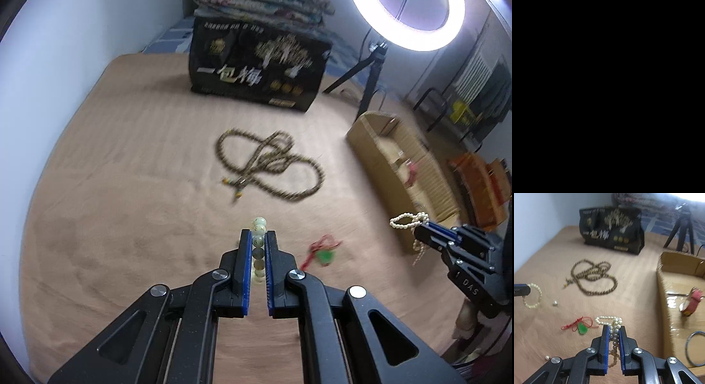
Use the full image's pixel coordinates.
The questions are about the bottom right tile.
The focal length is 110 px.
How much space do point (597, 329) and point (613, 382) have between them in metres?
0.105

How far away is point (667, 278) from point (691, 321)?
0.411 feet

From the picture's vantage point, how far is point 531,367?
15.7 cm

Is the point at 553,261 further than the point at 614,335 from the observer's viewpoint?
Yes

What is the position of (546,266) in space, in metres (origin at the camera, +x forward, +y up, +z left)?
(0.370, 0.086, 0.233)

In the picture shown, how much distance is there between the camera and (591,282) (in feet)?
0.941

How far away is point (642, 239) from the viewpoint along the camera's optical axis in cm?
33.6

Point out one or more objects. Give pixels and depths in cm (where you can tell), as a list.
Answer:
- black printed bag [611,231]: 34.0 cm
- white pearl necklace [611,321]
- silver bangle [699,349]
- red pouch [692,303]: 15.9 cm
- long brown bead necklace [592,277]
- tripod [683,231]: 23.7 cm

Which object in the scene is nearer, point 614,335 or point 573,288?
point 614,335

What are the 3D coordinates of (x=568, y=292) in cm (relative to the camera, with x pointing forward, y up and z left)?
(27.3, -0.9, 10.1)

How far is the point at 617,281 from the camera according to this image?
27.8cm

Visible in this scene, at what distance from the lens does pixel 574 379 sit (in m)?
0.044

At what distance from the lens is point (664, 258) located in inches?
10.02

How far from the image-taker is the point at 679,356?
0.143 meters

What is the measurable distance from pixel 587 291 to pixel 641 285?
5.02 inches

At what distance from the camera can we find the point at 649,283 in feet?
0.862

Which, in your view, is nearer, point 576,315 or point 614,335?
point 614,335

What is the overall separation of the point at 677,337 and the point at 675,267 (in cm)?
18.3
